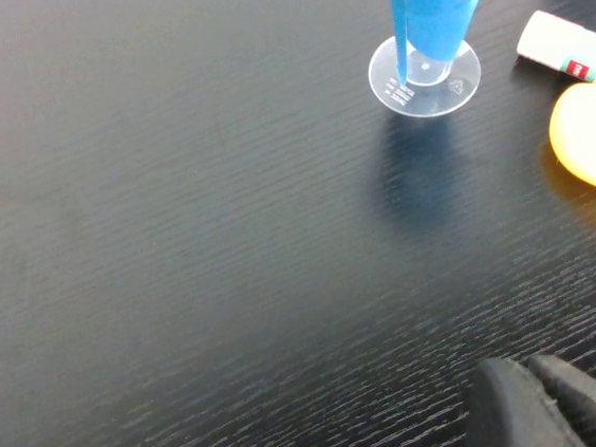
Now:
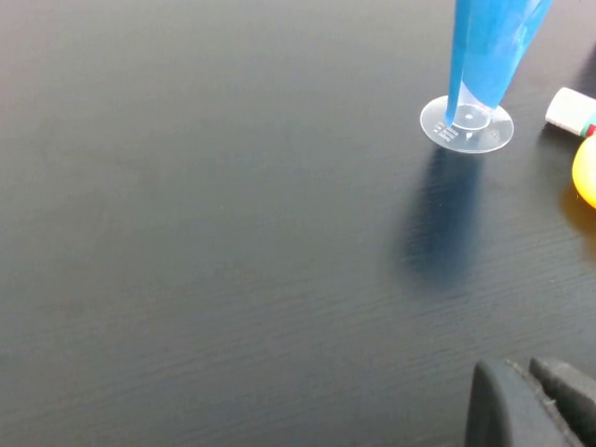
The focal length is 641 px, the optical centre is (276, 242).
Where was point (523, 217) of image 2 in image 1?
[494, 200]
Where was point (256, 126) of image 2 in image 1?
[182, 118]
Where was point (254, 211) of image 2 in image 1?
[190, 242]
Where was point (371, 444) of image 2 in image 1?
out of view
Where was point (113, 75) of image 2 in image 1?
[12, 71]
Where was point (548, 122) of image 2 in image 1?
[521, 56]
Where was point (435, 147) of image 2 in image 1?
[390, 114]
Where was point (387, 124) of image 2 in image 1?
[332, 88]
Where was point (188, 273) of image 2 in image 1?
[126, 339]
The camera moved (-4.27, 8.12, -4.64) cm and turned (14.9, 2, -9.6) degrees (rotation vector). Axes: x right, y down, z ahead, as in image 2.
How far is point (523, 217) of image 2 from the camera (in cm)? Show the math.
Match in image 1: (494, 200)
Lens distortion: small
Without the rotation = (494, 200) rotated by (-14.9, -2, 9.6) degrees = (464, 403)
Shift in y = 403 - 217 = 186 px
Pixels from centre = 403 - 242 = 161 px
Depth = (focal length * move down - pixels from centre * move ahead) / shift = (641 * 8.12 - 161 * (-4.64)) / 186 = (5204.92 - (-747.04)) / 186 = 5951.96 / 186 = 32.0 cm
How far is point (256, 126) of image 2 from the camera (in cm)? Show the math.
Match in image 1: (182, 118)
Lens distortion: small
Without the rotation = (182, 118) rotated by (-14.9, -2, 9.6) degrees = (169, 270)
Shift in y = 270 - 126 = 144 px
Pixels from centre = 270 - 242 = 28 px
Depth = (focal length * move down - pixels from centre * move ahead) / shift = (641 * 8.12 - 28 * (-4.64)) / 144 = (5204.92 - (-129.92)) / 144 = 5334.84 / 144 = 37.0 cm
